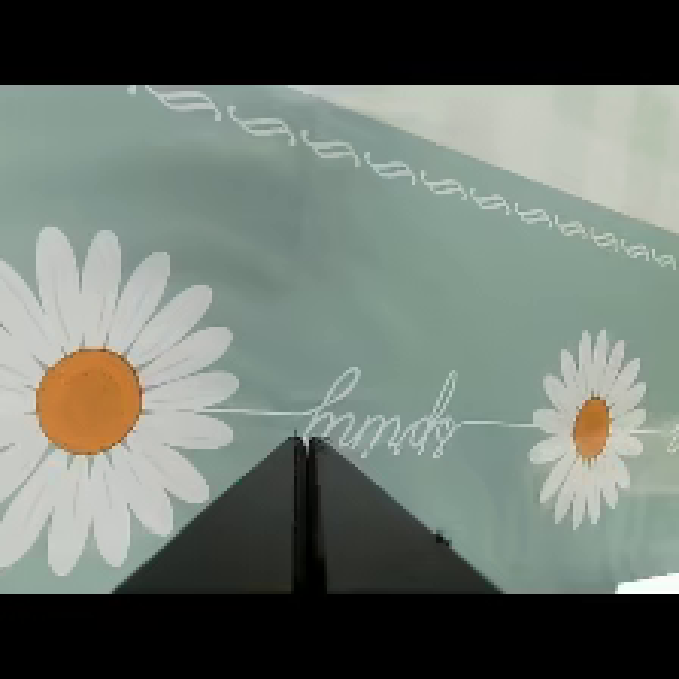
The camera is separated from pixel (174, 410) by 277 millimeters.
In camera coordinates, pixel (492, 292) has a depth of 380 millimeters.
Pixel (389, 213) lies at a distance from pixel (492, 292) of about 82 millimeters.
The estimated depth of pixel (628, 510) from the camera is 478 millimeters.
